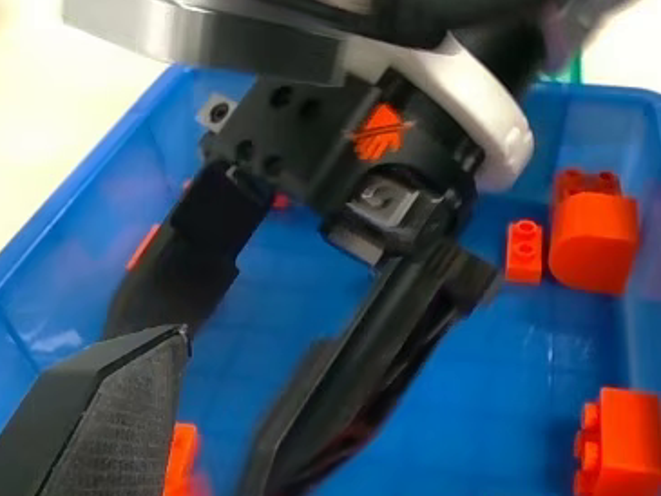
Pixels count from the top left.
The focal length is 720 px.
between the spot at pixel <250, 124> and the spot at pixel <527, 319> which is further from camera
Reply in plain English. Of the spot at pixel <250, 124> and the spot at pixel <527, 319>, the more remote from the camera is the spot at pixel <527, 319>.
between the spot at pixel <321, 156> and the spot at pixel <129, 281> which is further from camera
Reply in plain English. Of the spot at pixel <321, 156> and the spot at pixel <129, 281>, the more remote from the camera is the spot at pixel <129, 281>.
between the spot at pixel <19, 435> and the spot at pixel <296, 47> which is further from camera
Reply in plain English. Of the spot at pixel <19, 435> and the spot at pixel <296, 47>, the more remote from the camera is the spot at pixel <296, 47>.
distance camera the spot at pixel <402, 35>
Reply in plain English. The spot at pixel <402, 35> has a depth from the camera of 0.133 m.
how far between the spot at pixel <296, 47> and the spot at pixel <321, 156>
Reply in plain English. Straight-line distance, the spot at pixel <296, 47> to the spot at pixel <321, 156>: 0.039 m.
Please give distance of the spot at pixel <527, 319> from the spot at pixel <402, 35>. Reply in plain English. The distance separating the spot at pixel <527, 319> and the spot at pixel <402, 35> is roughly 0.172 m.
